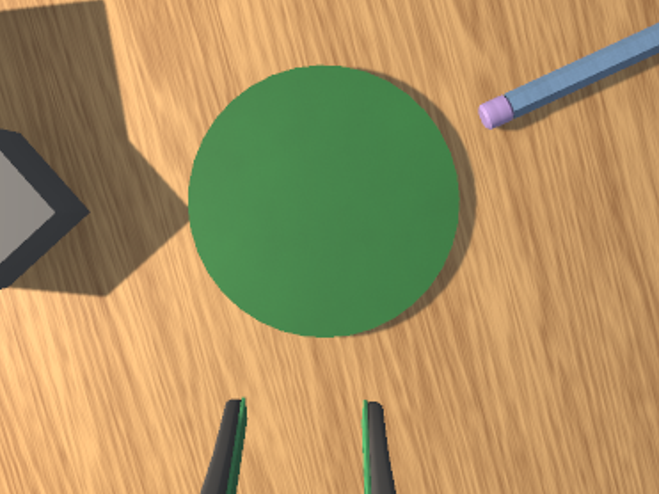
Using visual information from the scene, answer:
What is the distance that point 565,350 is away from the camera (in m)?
0.23

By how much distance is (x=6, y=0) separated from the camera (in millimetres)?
232

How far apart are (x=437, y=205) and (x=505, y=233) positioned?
0.089 feet

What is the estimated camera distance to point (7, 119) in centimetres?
23.5

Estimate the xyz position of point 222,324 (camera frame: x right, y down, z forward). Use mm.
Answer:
(-39, 28, 236)

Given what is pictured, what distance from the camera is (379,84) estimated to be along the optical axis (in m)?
0.22

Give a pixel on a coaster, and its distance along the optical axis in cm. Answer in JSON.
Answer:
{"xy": [324, 201], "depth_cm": 22.7}

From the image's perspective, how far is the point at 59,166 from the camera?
235 millimetres

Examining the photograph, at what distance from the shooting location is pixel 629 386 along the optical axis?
229 millimetres

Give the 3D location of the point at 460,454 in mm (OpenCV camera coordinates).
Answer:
(48, 76, 234)

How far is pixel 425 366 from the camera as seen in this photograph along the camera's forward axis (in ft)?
0.76

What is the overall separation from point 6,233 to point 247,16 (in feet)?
0.36

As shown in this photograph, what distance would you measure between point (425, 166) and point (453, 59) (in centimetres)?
3.9

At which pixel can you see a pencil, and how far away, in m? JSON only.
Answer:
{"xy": [604, 63], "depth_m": 0.214}

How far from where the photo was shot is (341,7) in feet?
0.74
